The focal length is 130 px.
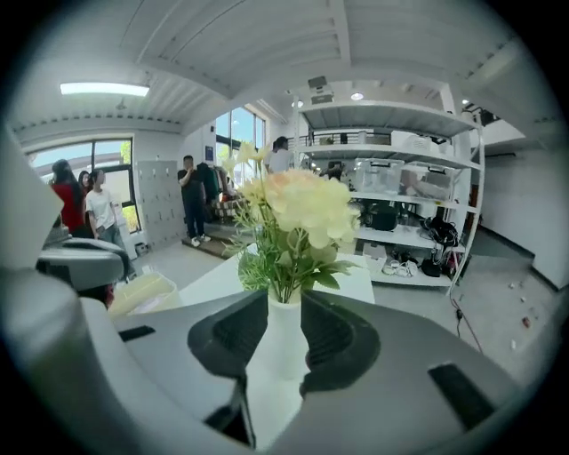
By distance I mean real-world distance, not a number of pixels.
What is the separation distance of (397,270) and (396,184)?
0.886m

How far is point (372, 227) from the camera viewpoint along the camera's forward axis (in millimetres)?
1237

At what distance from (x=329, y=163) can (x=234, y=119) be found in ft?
15.189

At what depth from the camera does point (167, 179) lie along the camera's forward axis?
7.362 ft

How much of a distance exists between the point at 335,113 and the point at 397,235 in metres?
1.372

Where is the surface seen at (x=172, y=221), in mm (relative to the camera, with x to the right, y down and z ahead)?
(-2487, -90, 2477)

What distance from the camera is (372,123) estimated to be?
1.141m

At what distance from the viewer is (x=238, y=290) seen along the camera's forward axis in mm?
426

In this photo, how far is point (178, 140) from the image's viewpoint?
100.09 inches

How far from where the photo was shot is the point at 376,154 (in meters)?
1.032

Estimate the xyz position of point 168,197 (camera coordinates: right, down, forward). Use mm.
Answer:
(-2482, -603, 2331)

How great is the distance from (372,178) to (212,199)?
3.692 metres

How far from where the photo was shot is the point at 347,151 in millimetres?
1081

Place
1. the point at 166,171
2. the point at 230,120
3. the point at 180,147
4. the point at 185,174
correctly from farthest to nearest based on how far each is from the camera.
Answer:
1. the point at 230,120
2. the point at 180,147
3. the point at 166,171
4. the point at 185,174

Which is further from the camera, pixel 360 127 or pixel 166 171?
pixel 166 171

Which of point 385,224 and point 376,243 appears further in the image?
point 376,243

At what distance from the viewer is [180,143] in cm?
260.7

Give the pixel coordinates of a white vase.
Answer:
(283, 330)
